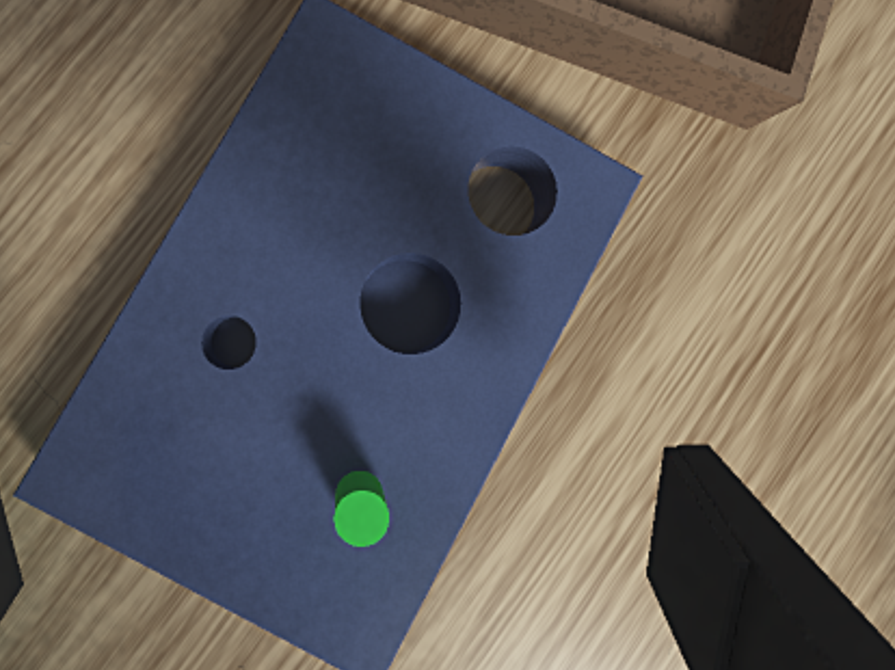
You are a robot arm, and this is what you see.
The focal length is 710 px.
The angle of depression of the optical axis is 82°.
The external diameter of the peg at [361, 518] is 1.0 centimetres.
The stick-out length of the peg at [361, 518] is 1.8 centimetres.
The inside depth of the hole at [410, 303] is 1.5 centimetres.
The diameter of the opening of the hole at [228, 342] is 1.1 centimetres.
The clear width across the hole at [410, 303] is 2.1 centimetres.
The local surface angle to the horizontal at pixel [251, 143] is 0°.
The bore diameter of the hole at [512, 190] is 1.9 centimetres.
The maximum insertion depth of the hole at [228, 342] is 1.1 centimetres.
